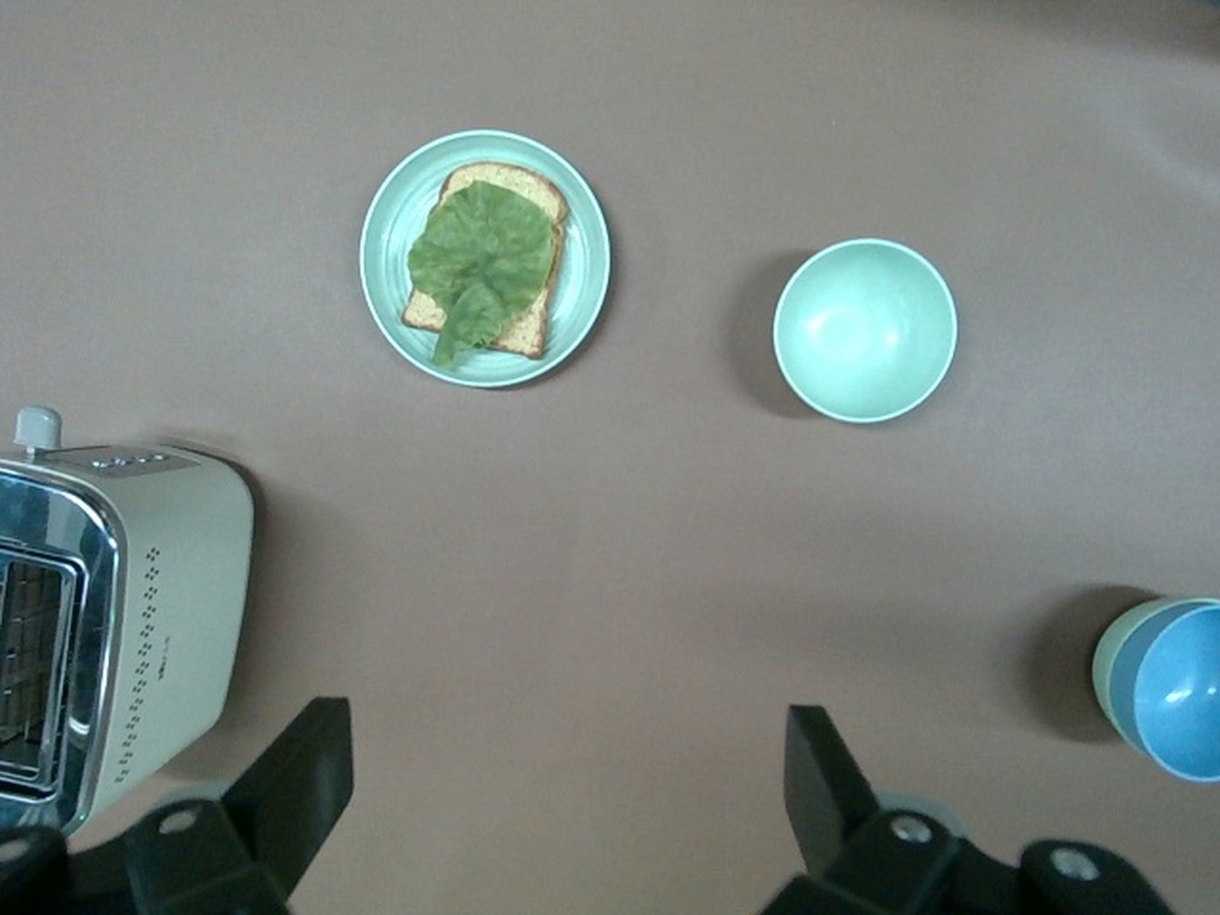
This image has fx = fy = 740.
Hmm, which would you say is smaller in real life, the green bowl at x=866, y=319 or the plate at x=405, y=201? -> The green bowl.
If the robot picked up the plate at x=405, y=201, which horizontal direction would it need to carry it to reach the green bowl at x=866, y=319? -> Right.
